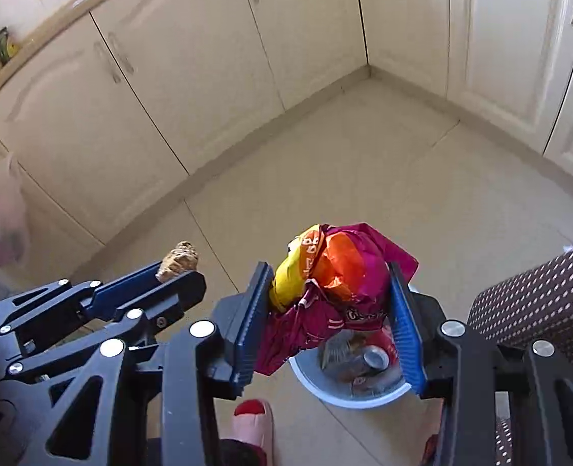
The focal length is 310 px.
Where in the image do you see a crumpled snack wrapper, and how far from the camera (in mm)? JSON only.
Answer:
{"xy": [336, 280], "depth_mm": 106}

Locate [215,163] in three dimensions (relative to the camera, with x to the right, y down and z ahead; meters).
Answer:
(-0.263, -0.247, 1.104)

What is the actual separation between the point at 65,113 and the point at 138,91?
0.238 meters

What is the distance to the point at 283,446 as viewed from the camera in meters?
0.642

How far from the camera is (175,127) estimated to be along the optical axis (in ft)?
3.017

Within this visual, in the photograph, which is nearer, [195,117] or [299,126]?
[195,117]

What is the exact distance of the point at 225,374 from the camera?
70 mm

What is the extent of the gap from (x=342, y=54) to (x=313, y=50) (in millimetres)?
149

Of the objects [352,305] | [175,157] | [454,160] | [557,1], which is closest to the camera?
[352,305]

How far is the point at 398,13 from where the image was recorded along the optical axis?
0.822m

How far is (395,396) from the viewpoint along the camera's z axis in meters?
0.418

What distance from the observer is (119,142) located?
0.840 metres

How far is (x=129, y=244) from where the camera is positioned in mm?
1105

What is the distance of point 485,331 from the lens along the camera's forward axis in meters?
0.344

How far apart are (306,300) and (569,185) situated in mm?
1043

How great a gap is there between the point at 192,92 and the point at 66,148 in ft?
1.433

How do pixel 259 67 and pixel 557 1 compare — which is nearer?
pixel 557 1

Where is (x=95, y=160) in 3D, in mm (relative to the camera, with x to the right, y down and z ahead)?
(-602, -200, 826)
